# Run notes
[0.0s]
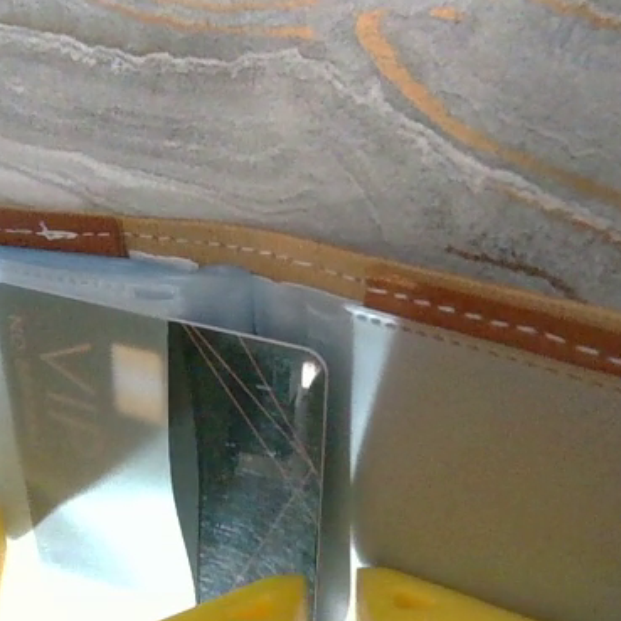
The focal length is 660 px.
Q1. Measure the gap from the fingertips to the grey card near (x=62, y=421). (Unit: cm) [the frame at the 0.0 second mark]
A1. Distance from the fingertips to the grey card near (x=62, y=421): 4.9 cm.

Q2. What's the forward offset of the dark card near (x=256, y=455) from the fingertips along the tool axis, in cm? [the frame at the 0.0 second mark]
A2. Measured along the approach axis, the fingertips are short of the dark card near (x=256, y=455) by 0.6 cm.

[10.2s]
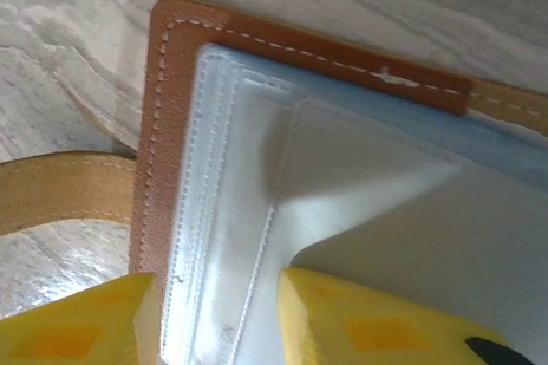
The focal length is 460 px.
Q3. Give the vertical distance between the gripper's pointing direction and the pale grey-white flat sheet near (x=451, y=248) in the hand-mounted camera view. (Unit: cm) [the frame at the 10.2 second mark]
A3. In the wrist camera image, the vertical offset of the pale grey-white flat sheet near (x=451, y=248) from the gripper's pointing line is 1.8 cm up.

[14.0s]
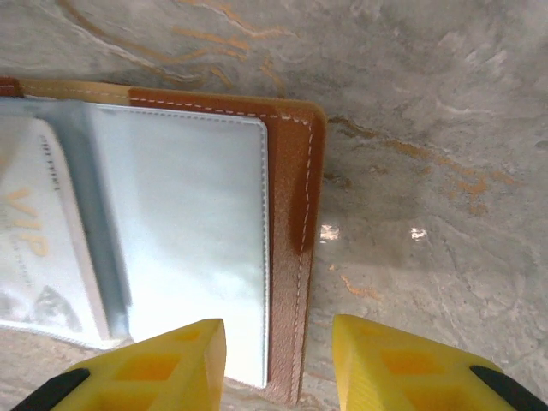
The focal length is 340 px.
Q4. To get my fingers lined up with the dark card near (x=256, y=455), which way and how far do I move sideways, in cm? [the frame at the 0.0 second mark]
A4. Relative to the jaws, the side-to-side position of the dark card near (x=256, y=455) is 1.0 cm left.

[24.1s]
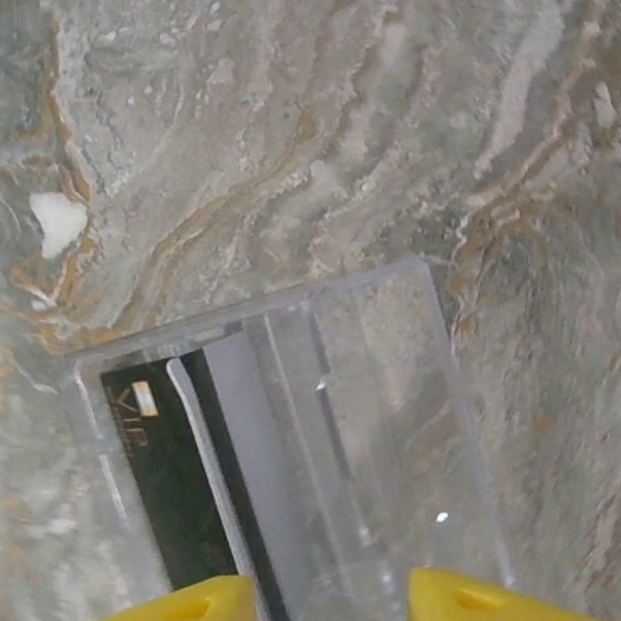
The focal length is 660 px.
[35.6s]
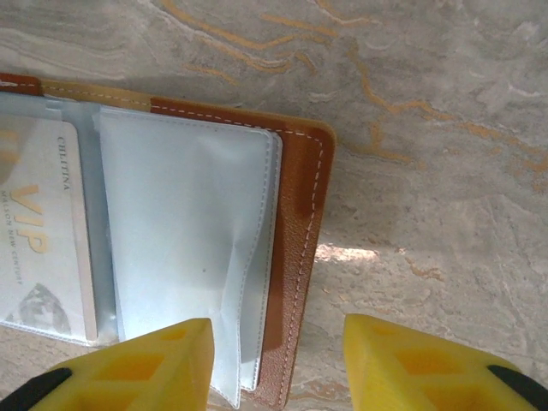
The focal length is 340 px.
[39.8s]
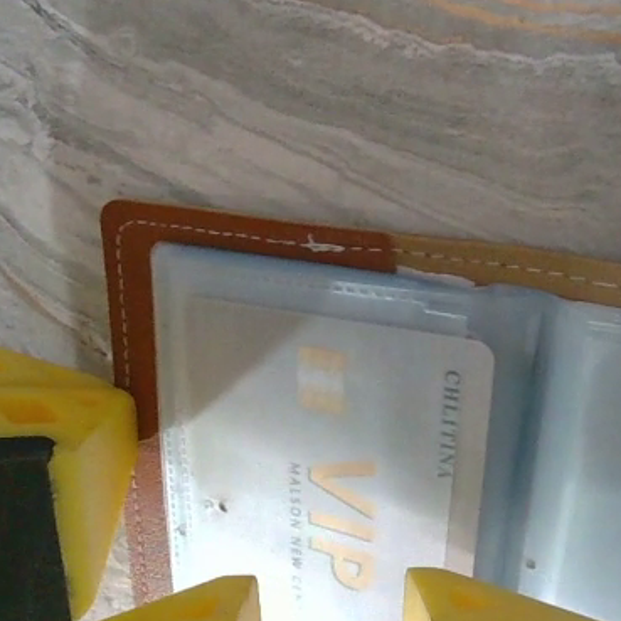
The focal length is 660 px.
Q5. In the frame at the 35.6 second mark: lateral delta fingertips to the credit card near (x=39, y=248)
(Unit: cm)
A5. Relative to the jaws, the side-to-side position of the credit card near (x=39, y=248) is 8.8 cm left.

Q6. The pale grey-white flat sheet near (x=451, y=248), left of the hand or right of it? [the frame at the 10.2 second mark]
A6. To bring the tool in line with the pale grey-white flat sheet near (x=451, y=248), nudge it right.

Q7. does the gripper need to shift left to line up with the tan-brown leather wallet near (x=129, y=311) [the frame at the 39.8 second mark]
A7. yes

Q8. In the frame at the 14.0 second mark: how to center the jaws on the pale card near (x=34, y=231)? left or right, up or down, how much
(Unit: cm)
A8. In the plane perpendicular to the gripper's axis, the tool must move to align with the pale card near (x=34, y=231) by 8.5 cm left and 1.4 cm up.

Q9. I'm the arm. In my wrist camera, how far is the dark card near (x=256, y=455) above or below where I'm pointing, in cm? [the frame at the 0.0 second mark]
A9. In the wrist view, the vertical jog that puts the tool tip in line with the dark card near (x=256, y=455) is 2.1 cm up.

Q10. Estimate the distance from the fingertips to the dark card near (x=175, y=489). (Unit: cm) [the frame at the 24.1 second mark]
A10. The Euclidean distance from the gripper fingertips to the dark card near (x=175, y=489) is 11.5 cm.

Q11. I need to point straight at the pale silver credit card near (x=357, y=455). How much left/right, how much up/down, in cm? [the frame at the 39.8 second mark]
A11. The end effector points straight at the pale silver credit card near (x=357, y=455) after shifting 0.4 cm right and 1.1 cm up.

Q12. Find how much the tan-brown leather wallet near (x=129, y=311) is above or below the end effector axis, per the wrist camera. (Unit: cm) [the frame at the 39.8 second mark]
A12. In the eye-in-hand camera, the up/down gap between the gripper's aim and the tan-brown leather wallet near (x=129, y=311) is 2.5 cm up.

